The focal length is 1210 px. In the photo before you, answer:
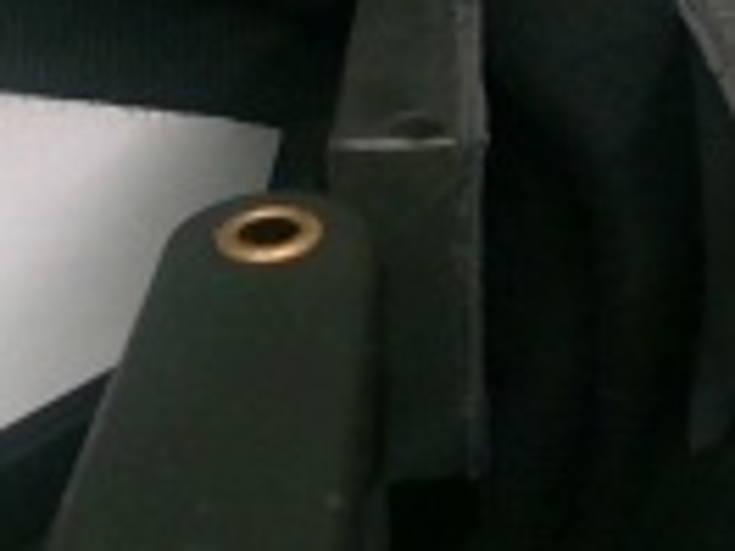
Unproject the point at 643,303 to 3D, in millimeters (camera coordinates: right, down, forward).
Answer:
(23, 2, 100)

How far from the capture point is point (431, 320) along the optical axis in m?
0.08

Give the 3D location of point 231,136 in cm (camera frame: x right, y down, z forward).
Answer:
(-2.5, -2.7, 23.2)

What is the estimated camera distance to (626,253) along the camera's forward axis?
100 mm

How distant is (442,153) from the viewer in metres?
0.08

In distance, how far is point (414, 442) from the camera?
8.5 cm

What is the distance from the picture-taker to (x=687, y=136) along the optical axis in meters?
0.10

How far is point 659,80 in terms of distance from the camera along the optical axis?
0.333 ft

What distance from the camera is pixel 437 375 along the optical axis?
0.08 metres

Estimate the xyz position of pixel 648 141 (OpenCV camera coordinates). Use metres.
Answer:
(0.024, -0.011, 0.101)

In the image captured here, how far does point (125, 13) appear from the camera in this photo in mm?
114

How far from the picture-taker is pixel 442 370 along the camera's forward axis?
0.08m
